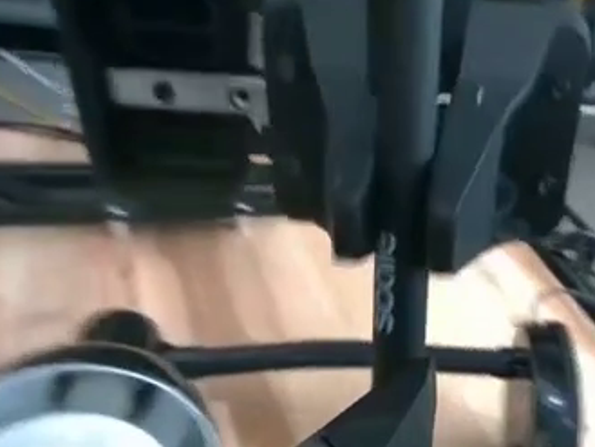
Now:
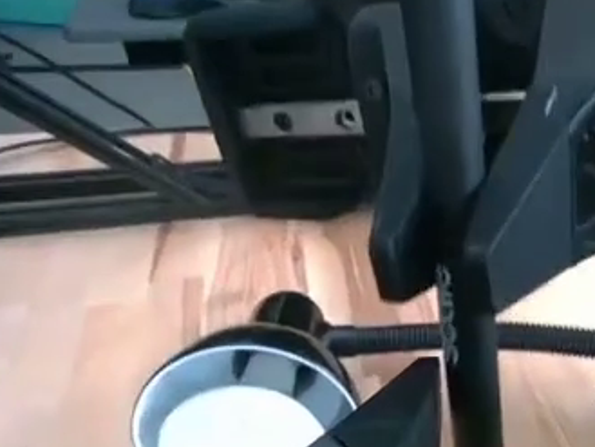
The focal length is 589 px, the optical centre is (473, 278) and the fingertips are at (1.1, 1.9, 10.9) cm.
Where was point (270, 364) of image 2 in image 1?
[101, 387]
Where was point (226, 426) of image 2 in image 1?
out of view
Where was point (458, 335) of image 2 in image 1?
[395, 302]
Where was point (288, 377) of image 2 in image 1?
[124, 400]
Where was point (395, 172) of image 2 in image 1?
[343, 140]
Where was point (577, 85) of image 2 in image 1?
[501, 86]
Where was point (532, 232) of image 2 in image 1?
[476, 206]
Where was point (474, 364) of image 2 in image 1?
[404, 336]
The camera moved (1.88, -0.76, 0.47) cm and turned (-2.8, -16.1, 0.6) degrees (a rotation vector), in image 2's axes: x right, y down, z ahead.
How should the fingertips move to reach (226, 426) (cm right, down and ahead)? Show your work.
Match in image 1: out of view, so can't triangulate
Depth ≈ 32.3 cm
Right of the camera ≈ -13.7 cm
Down from the camera ≈ 8.2 cm
Offset = (right, down, depth) - fingertips = (-13.7, 8.2, 32.3) - (1.1, 1.9, 10.9) = (-14.8, 6.3, 21.4) cm
Between the fingers? no
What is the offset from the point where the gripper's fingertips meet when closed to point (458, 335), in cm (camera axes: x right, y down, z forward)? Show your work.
Match in image 1: (395, 302)
Lens distortion: small
With the camera's turn undone = (395, 302) rotated by (2.8, 16.1, -0.6) degrees = (562, 273)
Parallax in x = 562 - 458 = 104 px
Pixels from centre = 562 - 473 = 89 px
Depth = (focal length · move right - pixels from centre · move ahead) / parallax = (589 · 1.88 - 89 · 0.47) / 104 = (1107.32 - 41.83) / 104 = 1065.49 / 104 = 10.2 cm
Right of the camera = (x - centre x) · depth / focal length = (458 - 473) · 10.2 / 589 = -0.3 cm
Down from the camera = (y - centre y) · depth / focal length = (335 - 278) · 10.2 / 589 = 1.0 cm
Offset = (right, down, depth) - fingertips = (-0.3, 1.0, 10.2) - (1.1, 1.9, 10.9) = (-1.4, -0.9, -0.7) cm
Between the fingers? maybe
